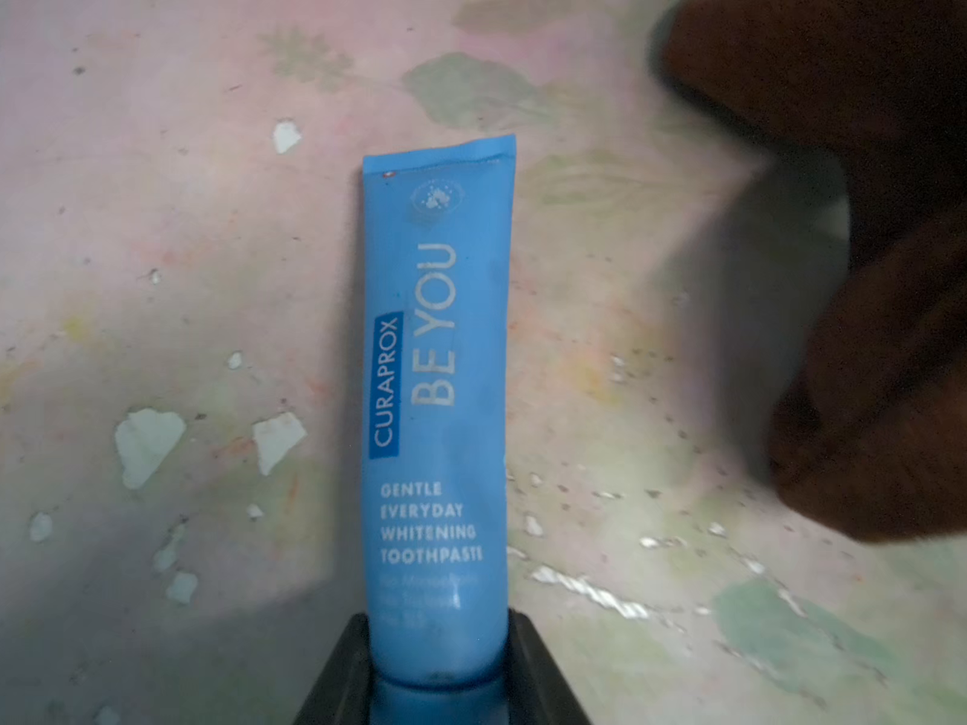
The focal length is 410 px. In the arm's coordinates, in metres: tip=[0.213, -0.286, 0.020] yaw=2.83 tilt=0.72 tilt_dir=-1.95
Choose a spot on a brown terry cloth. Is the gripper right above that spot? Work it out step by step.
Brown terry cloth: at (899, 439)
Spot straight below the gripper: (438, 616)
Error right in the image ≈ 0.089 m
Error up in the image ≈ 0.035 m
Image right, in the arm's axes = (cos(yaw), sin(yaw)) = (cos(2.83), sin(2.83)) = (-0.952, 0.307)
Image up, in the arm's axes = (-sin(yaw), cos(yaw)) = (-0.307, -0.952)
Move = error right × image right + error up × image up = 0.089 × (-0.952, 0.307) + 0.035 × (-0.307, -0.952) = (-0.095, -0.006) m
Goal = tip + move = (0.213, -0.286) + (-0.095, -0.006) = (0.118, -0.292) m
Distance to move = √((-0.095)² + (-0.006)²) = 0.095 m
Lined up (within 0.02 m)? 0.095 ≥ 0.02, so no
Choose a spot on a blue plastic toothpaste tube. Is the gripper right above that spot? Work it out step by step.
Blue plastic toothpaste tube: at (440, 194)
Spot straight below the gripper: (438, 616)
Error right in the image ≈ 0.000 m
Error up in the image ≈ 0.095 m
Image right, in the arm's axes = (cos(yaw), sin(yaw)) = (cos(2.83), sin(2.83)) = (-0.952, 0.307)
Image up, in the arm's axes = (-sin(yaw), cos(yaw)) = (-0.307, -0.952)
Move = error right × image right + error up × image up = 0.000 × (-0.952, 0.307) + 0.095 × (-0.307, -0.952) = (-0.029, -0.090) m
Goal = tip + move = (0.213, -0.286) + (-0.029, -0.090) = (0.184, -0.376) m
Distance to move = √((-0.029)² + (-0.090)²) = 0.095 m
Lined up (within 0.02 m)? 0.095 ≥ 0.02, so no
